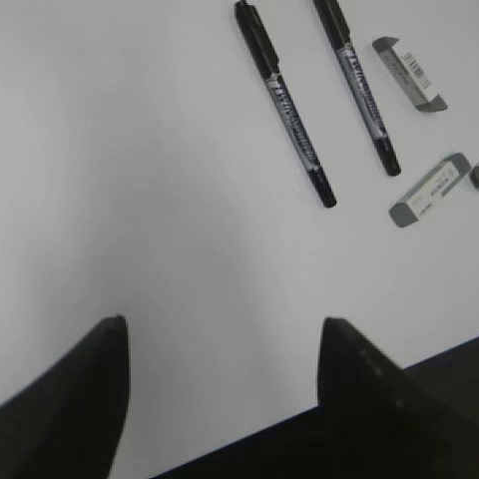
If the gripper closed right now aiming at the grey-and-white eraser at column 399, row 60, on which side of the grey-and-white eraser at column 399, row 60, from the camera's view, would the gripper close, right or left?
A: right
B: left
B
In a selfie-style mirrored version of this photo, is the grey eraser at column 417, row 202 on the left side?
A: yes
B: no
A
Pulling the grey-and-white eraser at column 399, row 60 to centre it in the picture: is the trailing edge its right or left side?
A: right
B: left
A
